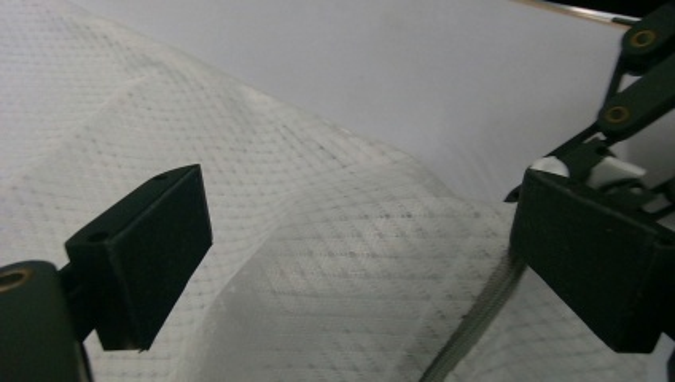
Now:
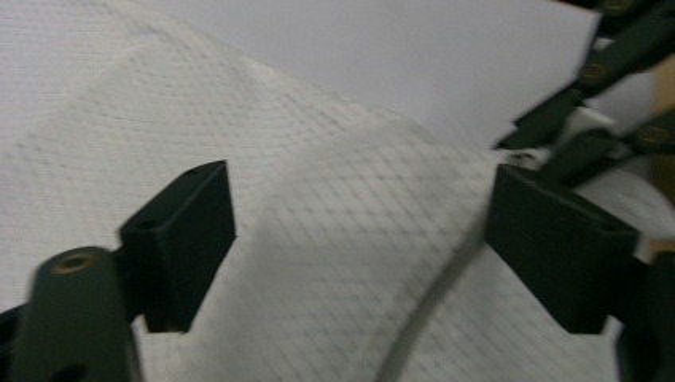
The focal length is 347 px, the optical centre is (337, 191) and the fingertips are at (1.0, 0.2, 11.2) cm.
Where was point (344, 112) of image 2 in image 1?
[345, 146]
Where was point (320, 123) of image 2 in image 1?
[320, 158]
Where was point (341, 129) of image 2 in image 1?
[342, 165]
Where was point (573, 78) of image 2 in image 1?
[596, 122]
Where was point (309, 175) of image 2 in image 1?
[310, 215]
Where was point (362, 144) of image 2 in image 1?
[364, 181]
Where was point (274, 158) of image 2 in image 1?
[273, 196]
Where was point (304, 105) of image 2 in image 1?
[303, 138]
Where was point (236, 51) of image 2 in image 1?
[234, 81]
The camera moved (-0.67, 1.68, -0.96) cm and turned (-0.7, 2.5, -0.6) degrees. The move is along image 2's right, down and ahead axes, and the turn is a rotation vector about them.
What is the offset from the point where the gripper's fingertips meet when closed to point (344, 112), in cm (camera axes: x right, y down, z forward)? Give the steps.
In image 1: (345, 146)
Lens distortion: small
Corrected for the turn = (345, 146) rotated by (0.7, -2.5, 0.6) degrees = (330, 142)
Shift in y = 142 - 112 = 30 px
Pixels from centre = 142 - 191 = -49 px
Depth = (focal length × move down - pixels from centre × move ahead) / shift = (347 × 1.68 - (-49) × (-0.96)) / 30 = (582.96 - 47.04) / 30 = 535.92 / 30 = 17.9 cm
Right of the camera = (x - centre x) × depth / focal length = (344 - 337) × 17.9 / 347 = 0.4 cm
Down from the camera = (y - centre y) × depth / focal length = (112 - 191) × 17.9 / 347 = -4.1 cm
Offset = (right, down, depth) - fingertips = (0.4, -4.1, 17.9) - (1.0, 0.2, 11.2) = (-0.6, -4.3, 6.7) cm
Between the fingers? no
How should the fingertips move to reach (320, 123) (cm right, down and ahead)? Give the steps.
In image 1: (320, 158)
Lens distortion: small
Corrected for the turn = (320, 158) rotated by (0.7, -2.5, 0.6) degrees = (305, 153)
Shift in y = 153 - 123 = 30 px
Pixels from centre = 153 - 191 = -38 px
Depth = (focal length × move down - pixels from centre × move ahead) / shift = (347 × 1.68 - (-38) × (-0.96)) / 30 = (582.96 - 36.48) / 30 = 546.48 / 30 = 18.2 cm
Right of the camera = (x - centre x) × depth / focal length = (320 - 337) × 18.2 / 347 = -0.9 cm
Down from the camera = (y - centre y) × depth / focal length = (123 - 191) × 18.2 / 347 = -3.6 cm
Offset = (right, down, depth) - fingertips = (-0.9, -3.6, 18.2) - (1.0, 0.2, 11.2) = (-1.9, -3.8, 7.0) cm
Between the fingers? no
